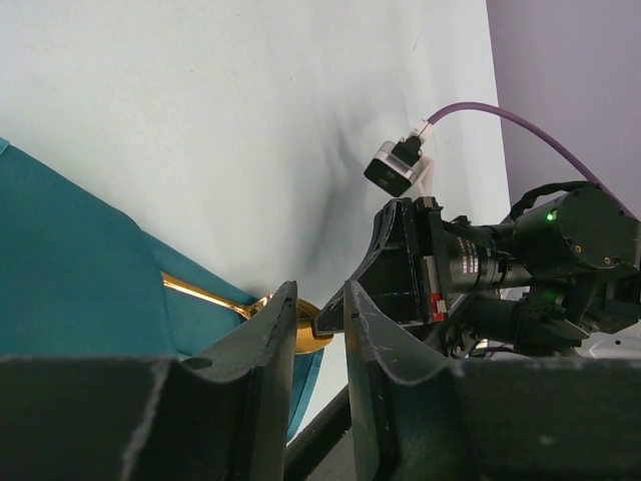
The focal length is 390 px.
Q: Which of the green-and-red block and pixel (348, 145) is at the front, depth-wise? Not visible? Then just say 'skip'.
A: skip
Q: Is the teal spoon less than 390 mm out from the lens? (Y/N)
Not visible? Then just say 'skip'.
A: skip
